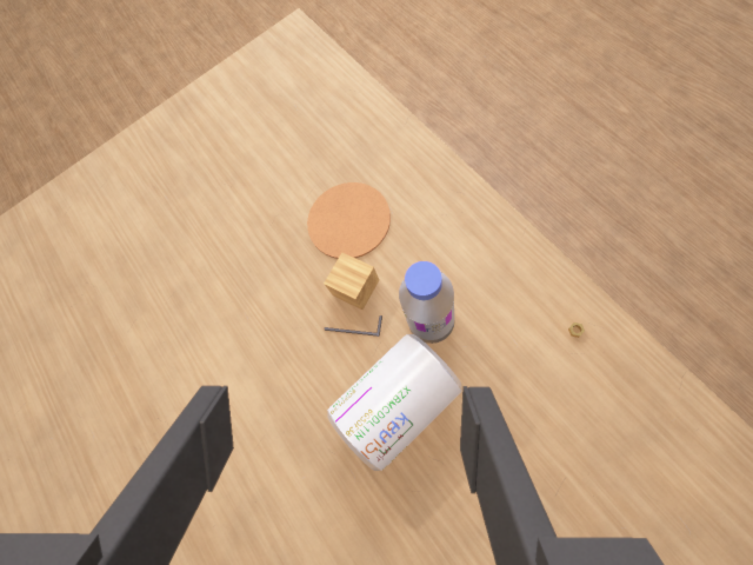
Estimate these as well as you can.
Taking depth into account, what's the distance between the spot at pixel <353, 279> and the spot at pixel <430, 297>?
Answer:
125 mm
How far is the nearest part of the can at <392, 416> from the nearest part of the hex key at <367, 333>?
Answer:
38 mm
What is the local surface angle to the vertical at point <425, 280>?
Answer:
90 deg
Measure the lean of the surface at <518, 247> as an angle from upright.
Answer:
90 deg
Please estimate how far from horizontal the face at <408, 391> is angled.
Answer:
14 deg
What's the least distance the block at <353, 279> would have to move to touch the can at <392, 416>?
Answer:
64 mm
